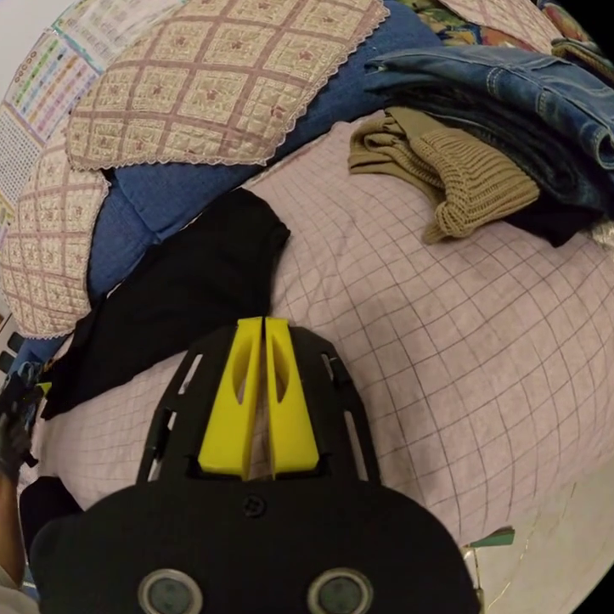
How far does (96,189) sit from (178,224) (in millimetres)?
344

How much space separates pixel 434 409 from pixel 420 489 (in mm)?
48

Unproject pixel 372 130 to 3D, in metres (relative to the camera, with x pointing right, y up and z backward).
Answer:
(0.112, 0.276, -0.317)

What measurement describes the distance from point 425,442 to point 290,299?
163 millimetres

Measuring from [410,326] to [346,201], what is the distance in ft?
0.658

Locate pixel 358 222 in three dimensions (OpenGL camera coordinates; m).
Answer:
(0.059, 0.093, -0.257)

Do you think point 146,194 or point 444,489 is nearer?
point 444,489

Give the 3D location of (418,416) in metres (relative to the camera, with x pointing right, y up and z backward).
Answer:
(0.069, -0.064, -0.128)

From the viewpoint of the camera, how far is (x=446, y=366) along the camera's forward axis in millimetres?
137

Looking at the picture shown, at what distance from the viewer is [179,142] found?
47.3 cm

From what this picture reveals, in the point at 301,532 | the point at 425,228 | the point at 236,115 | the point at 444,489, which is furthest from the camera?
the point at 236,115

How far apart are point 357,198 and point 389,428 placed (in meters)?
0.265

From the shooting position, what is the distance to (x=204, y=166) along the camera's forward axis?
0.521m

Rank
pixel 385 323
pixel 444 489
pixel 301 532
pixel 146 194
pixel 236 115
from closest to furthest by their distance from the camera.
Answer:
pixel 301 532 < pixel 444 489 < pixel 385 323 < pixel 236 115 < pixel 146 194

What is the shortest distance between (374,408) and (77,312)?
1072mm

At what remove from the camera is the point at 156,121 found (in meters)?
0.444

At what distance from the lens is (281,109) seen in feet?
1.519

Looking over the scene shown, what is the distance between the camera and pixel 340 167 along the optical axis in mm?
371

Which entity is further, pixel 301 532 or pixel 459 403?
pixel 459 403

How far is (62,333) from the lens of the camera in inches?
27.50

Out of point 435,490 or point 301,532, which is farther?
point 435,490

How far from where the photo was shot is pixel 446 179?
0.160m

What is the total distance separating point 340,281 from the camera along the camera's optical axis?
0.215m
